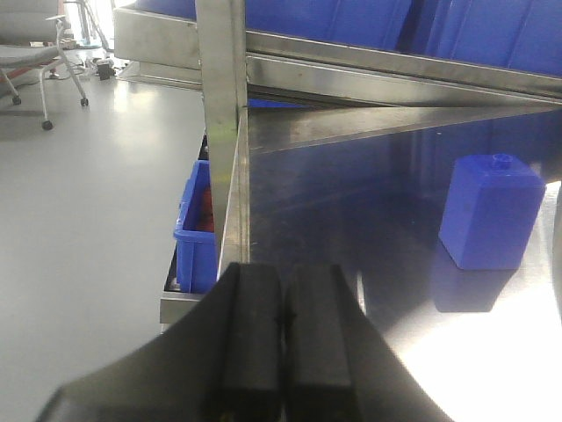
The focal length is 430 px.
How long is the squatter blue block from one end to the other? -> Estimated 8.0 cm.
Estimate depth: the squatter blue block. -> The squatter blue block sits about 27.3 cm away.
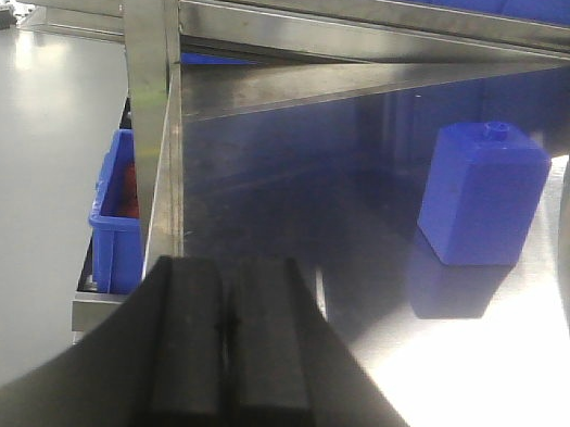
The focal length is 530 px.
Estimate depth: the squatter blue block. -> The squatter blue block sits about 27.1 cm away.
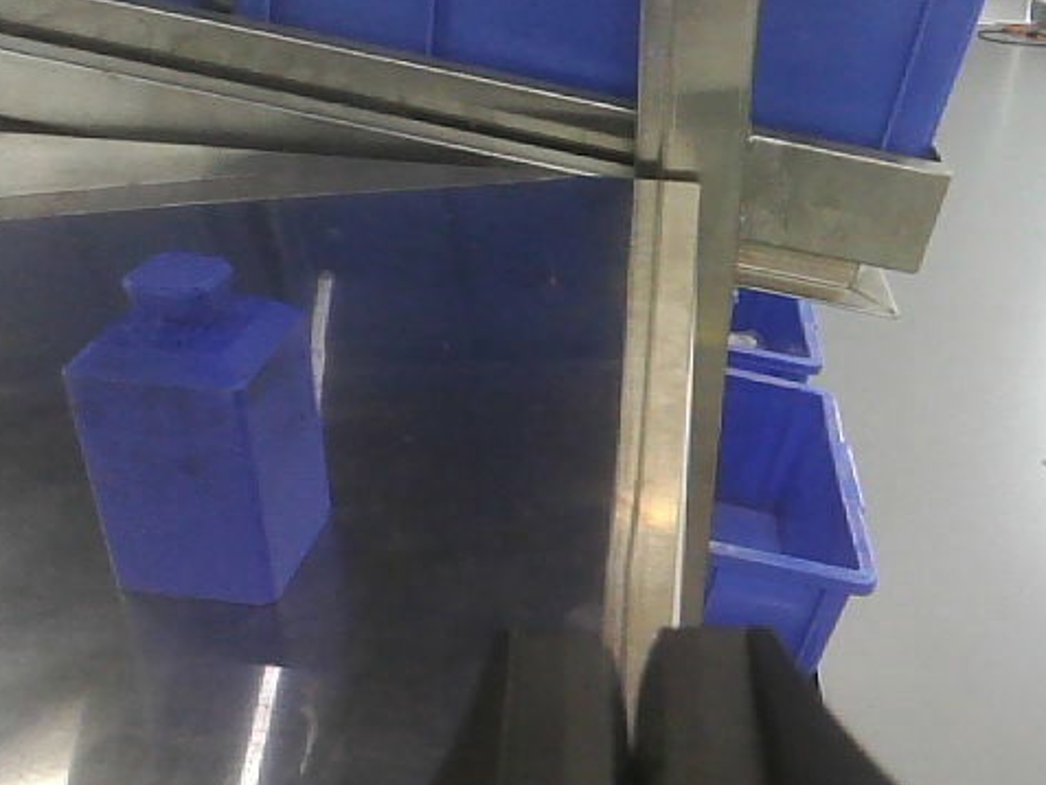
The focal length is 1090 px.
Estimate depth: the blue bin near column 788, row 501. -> The blue bin near column 788, row 501 sits about 133.6 cm away.
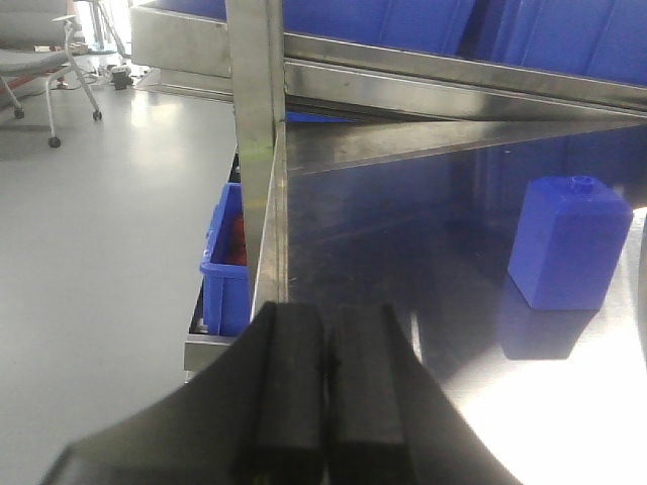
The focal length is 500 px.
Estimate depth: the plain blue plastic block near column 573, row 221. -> The plain blue plastic block near column 573, row 221 sits about 26.9 cm away.
